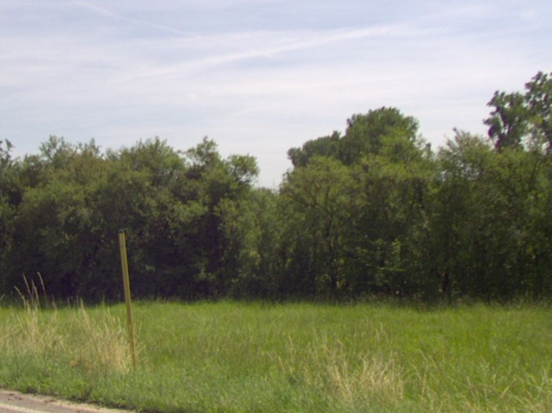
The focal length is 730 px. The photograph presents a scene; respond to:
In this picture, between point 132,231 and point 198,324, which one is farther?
point 132,231

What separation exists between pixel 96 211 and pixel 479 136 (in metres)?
12.8

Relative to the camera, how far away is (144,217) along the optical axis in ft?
84.3

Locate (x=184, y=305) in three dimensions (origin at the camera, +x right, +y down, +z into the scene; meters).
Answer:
(-3.30, 3.48, 26.14)

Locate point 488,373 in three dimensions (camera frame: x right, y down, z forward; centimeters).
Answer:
(326, 259, 1239)

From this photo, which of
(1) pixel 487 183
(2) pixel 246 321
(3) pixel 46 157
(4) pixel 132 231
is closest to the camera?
(2) pixel 246 321

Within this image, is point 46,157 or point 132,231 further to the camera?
point 46,157

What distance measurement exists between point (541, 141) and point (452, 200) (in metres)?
3.03

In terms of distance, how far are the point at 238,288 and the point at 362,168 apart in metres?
6.20

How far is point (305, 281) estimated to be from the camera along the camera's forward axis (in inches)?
1020

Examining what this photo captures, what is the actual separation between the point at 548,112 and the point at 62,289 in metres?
17.4

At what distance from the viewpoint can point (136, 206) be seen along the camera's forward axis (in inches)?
1016

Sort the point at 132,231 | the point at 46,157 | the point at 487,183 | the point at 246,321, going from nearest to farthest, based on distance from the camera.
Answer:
the point at 246,321
the point at 487,183
the point at 132,231
the point at 46,157

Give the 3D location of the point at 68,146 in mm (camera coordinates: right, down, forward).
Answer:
(-8228, -2369, 28231)

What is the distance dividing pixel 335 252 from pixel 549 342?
1161 cm

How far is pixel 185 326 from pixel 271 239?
27.6 ft

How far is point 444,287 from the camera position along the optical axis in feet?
86.2

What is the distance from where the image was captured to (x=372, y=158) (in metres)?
27.9

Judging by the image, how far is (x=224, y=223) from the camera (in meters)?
26.3

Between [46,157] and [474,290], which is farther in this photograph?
[46,157]

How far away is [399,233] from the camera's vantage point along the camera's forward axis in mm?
26299

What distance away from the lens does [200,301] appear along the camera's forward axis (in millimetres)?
27273

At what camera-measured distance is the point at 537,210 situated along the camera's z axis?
2515cm
